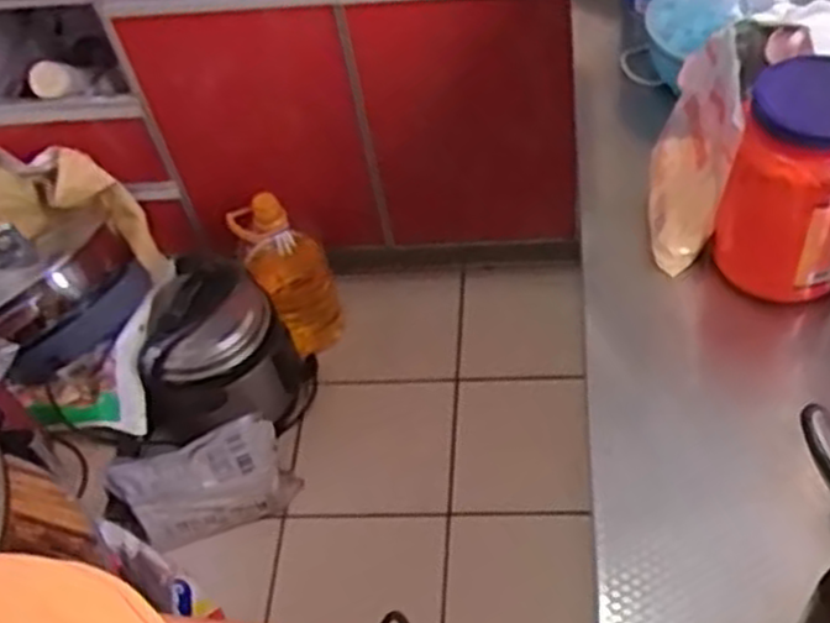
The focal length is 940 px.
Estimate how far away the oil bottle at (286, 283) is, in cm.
175.8
